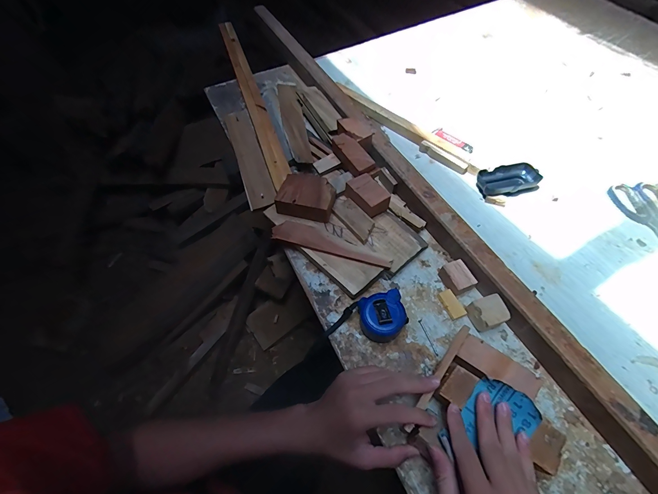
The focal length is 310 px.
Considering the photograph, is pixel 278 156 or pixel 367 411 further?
pixel 278 156

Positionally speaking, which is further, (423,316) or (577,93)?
(577,93)

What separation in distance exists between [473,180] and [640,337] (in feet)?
1.099

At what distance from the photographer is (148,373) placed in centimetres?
111.2

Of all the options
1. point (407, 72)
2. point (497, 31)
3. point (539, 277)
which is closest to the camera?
point (539, 277)

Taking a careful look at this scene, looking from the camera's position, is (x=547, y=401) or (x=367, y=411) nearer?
(x=367, y=411)

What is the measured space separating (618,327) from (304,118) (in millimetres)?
651

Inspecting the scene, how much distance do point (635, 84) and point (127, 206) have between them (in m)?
1.792

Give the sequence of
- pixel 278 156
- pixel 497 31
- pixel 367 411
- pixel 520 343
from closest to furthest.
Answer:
pixel 367 411 → pixel 520 343 → pixel 278 156 → pixel 497 31

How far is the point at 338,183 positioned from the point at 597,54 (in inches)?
31.88

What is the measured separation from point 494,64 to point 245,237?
97.8 centimetres

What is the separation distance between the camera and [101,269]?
1.366m

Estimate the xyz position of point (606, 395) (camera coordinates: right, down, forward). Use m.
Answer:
(0.308, 0.165, 0.342)

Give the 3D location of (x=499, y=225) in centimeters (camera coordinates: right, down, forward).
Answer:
(29.1, -3.6, 52.6)

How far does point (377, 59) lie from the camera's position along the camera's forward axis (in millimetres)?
796

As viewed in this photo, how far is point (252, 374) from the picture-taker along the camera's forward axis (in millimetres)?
1122

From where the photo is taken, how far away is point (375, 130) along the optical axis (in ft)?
1.930

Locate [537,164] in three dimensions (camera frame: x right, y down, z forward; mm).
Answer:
(407, -161, 601)

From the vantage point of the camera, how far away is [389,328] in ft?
1.316

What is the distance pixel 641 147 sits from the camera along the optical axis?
0.613 meters

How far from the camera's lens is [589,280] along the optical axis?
471 millimetres

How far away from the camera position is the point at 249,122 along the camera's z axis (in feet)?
2.157

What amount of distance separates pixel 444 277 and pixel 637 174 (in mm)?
447
